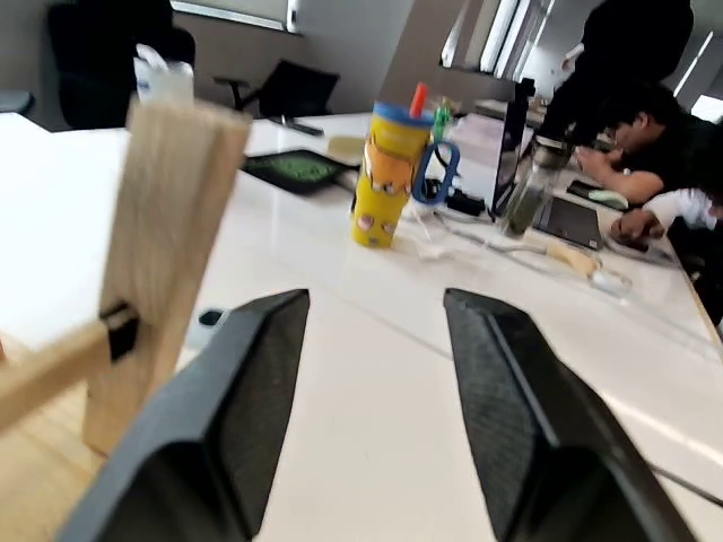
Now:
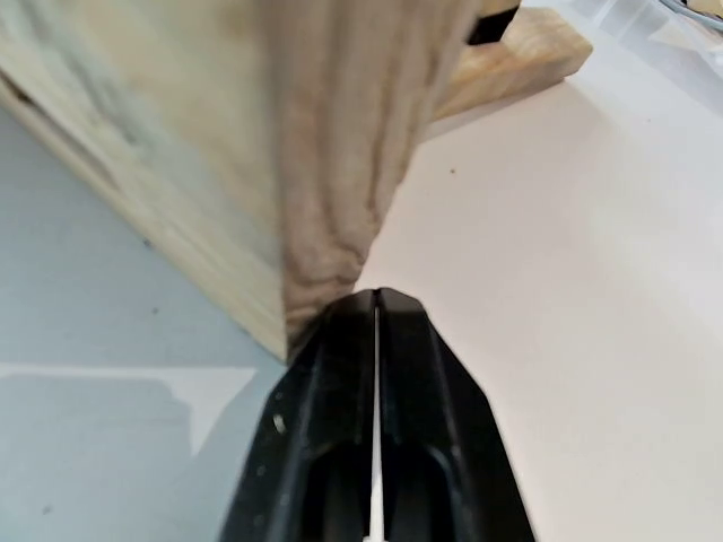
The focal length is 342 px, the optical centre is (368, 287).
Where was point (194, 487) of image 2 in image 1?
out of view
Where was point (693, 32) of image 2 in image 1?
[549, 287]
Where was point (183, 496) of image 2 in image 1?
out of view
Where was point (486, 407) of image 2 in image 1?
on the gripper
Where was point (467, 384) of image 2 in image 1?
on the gripper
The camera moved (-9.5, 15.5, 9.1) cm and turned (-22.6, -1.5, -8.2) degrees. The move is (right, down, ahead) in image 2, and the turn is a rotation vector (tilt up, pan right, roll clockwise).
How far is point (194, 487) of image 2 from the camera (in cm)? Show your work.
Match in image 1: out of view, so can't triangulate
Depth by eye ≈ 6.8 cm
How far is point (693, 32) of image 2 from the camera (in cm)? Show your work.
Match in image 1: (549, 287)
Lens distortion: too large to triangulate
Depth by eye ≈ 41.7 cm
